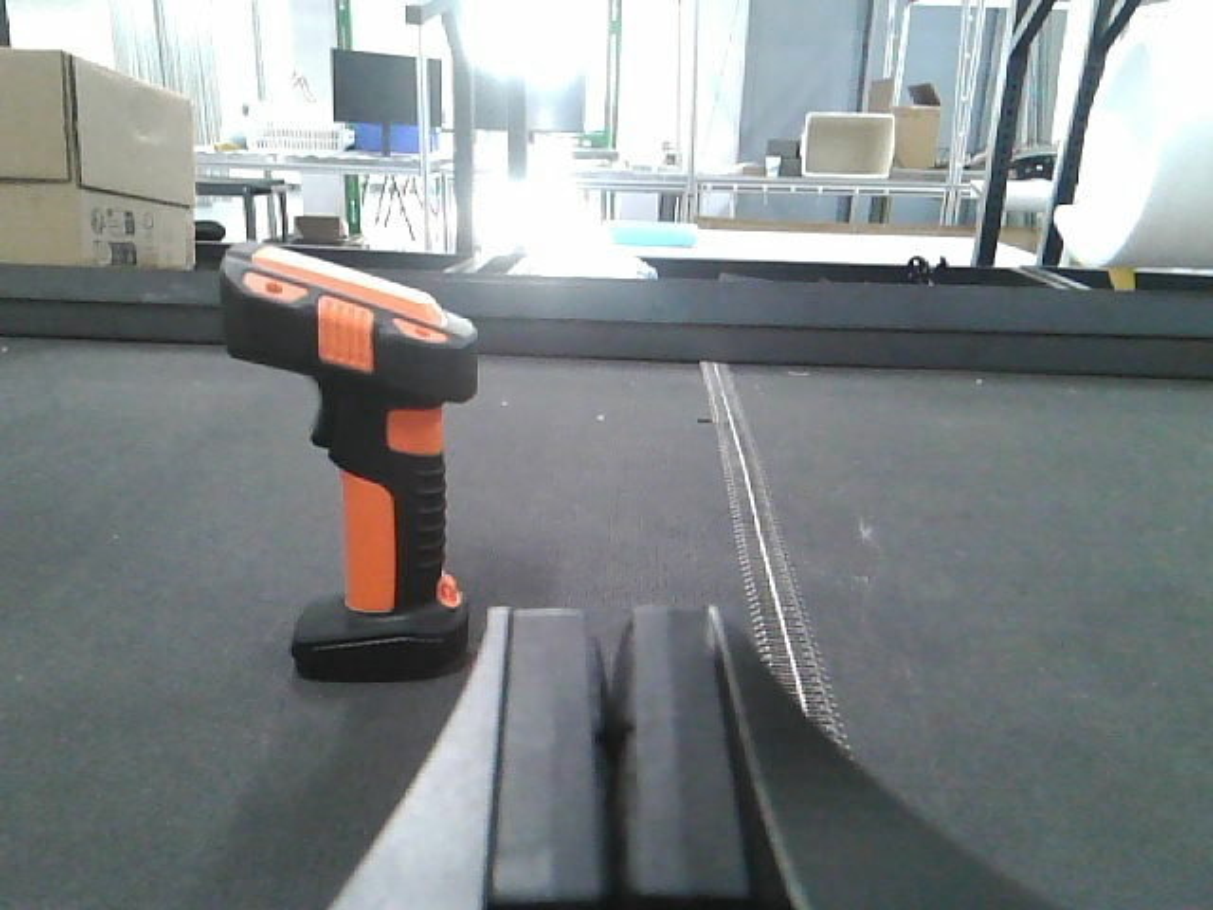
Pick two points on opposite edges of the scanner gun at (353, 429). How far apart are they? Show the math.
Actual size ≈ 17.6 cm
Edges: (346, 268), (365, 677)
Size in the image = √((365 − 346)² + (677 − 268)²) = 409 px
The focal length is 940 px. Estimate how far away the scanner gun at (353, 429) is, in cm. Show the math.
Depth = focal length × actual size / size in the image = 940 × 17.6 / 409 = 40.4 cm
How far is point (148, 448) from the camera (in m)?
0.699
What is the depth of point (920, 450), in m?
0.731
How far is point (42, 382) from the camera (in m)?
0.858
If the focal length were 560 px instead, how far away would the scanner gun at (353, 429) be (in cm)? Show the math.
Depth = focal length × actual size / size in the image = 560 × 17.6 / 409 = 24.1 cm
